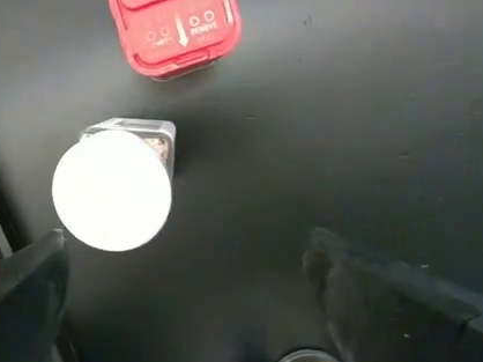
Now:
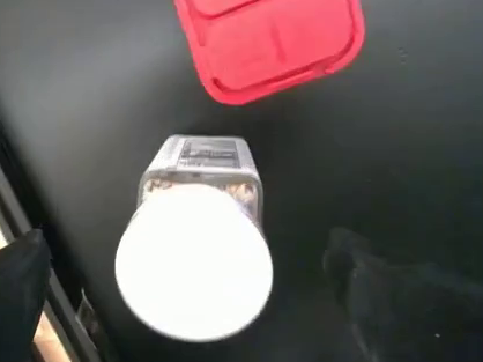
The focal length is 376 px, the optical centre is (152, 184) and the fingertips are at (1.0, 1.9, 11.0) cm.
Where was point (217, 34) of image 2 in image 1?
[137, 21]
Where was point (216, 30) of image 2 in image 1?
[136, 19]
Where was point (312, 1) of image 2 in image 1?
[203, 3]
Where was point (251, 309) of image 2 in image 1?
[153, 224]
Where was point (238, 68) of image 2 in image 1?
[152, 47]
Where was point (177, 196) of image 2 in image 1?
[104, 138]
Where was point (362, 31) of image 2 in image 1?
[239, 25]
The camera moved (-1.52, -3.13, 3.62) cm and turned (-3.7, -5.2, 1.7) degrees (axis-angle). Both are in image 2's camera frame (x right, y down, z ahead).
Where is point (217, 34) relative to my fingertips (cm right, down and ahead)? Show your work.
In image 1: (137, 21)
Lens distortion: small
With the camera's turn undone = (137, 21) rotated by (3.7, 5.2, -1.7) degrees = (166, -9)
Parallax in x = 166 − 217 = -51 px
Pixels from centre = 166 − 152 = 14 px
Depth = (focal length × move right − pixels from centre × move ahead) ÷ parallax = (376 × (-1.52) − 14 × 3.62) ÷ (-51) = (-571.52 − 50.68) ÷ (-51) = -622.2 ÷ (-51) = 12.2 cm
Right of the camera = (x − centre x) × depth ÷ focal length = (217 − 152) × 12.2 ÷ 376 = 2.1 cm
Down from the camera = (y − centre y) × depth ÷ focal length = (34 − 184) × 12.2 ÷ 376 = -4.9 cm
Offset = (right, down, depth) − fingertips = (2.1, -4.9, 12.2) − (1.0, 1.9, 11.0) = (1.1, -6.8, 1.2) cm
Between the fingers? no
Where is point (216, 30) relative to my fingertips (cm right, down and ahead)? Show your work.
In image 1: (136, 19)
Lens distortion: small
With the camera's turn undone = (136, 19) rotated by (3.7, 5.2, -1.7) degrees = (165, -11)
Parallax in x = 165 − 216 = -51 px
Pixels from centre = 165 − 152 = 13 px
Depth = (focal length × move right − pixels from centre × move ahead) ÷ parallax = (376 × (-1.52) − 13 × 3.62) ÷ (-51) = (-571.52 − 47.06) ÷ (-51) = -618.58 ÷ (-51) = 12.1 cm
Right of the camera = (x − centre x) × depth ÷ focal length = (216 − 152) × 12.1 ÷ 376 = 2.1 cm
Down from the camera = (y − centre y) × depth ÷ focal length = (30 − 184) × 12.1 ÷ 376 = -5.0 cm
Offset = (right, down, depth) − fingertips = (2.1, -5.0, 12.1) − (1.0, 1.9, 11.0) = (1.1, -6.9, 1.1) cm
Between the fingers? no
